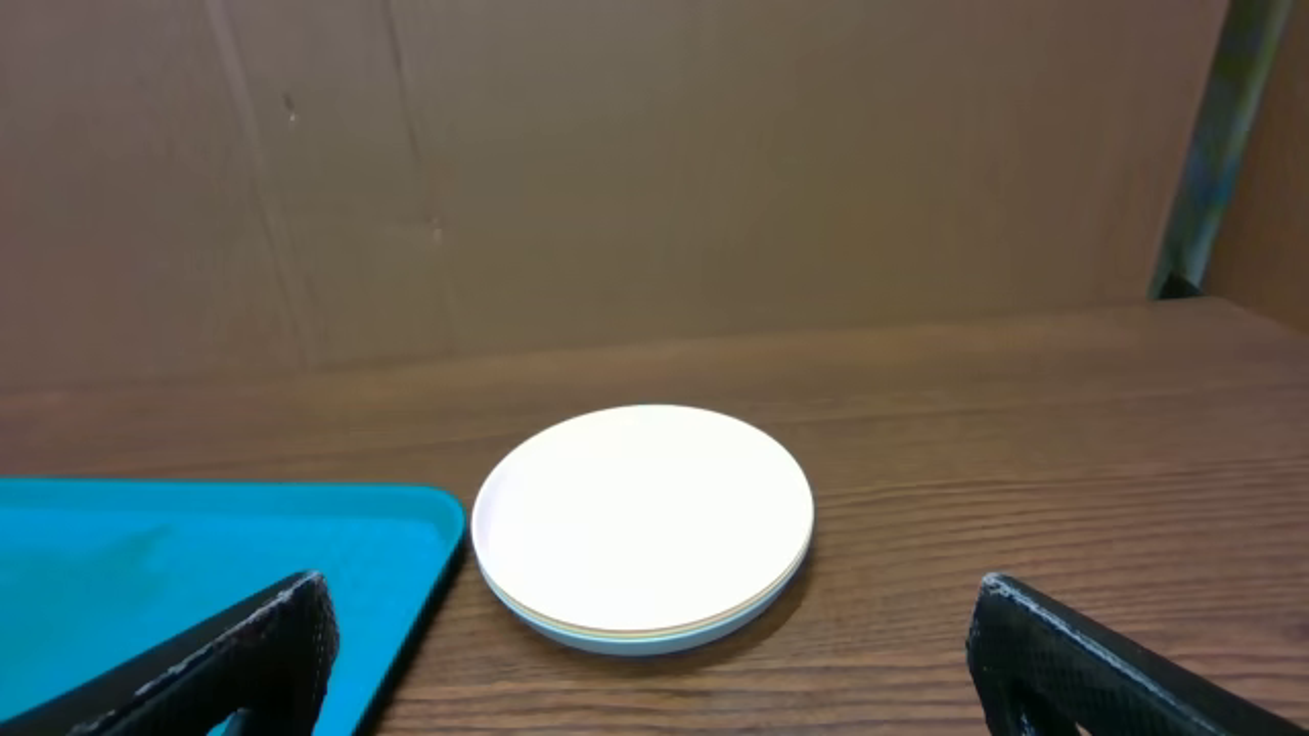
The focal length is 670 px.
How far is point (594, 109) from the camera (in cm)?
55.6
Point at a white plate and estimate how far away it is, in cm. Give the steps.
Position in the image: (643, 510)
Edge pixels: (473, 521), (813, 521)
Size in the image = 813 - 473 = 340 px
True size: about 18.2 cm
Distance from the camera = focal length * true size / size in the image = 670 * 18.2 / 340 = 35.9 cm
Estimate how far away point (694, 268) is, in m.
0.613
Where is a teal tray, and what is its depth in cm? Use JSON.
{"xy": [133, 555], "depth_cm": 40.0}
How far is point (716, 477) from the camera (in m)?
0.403
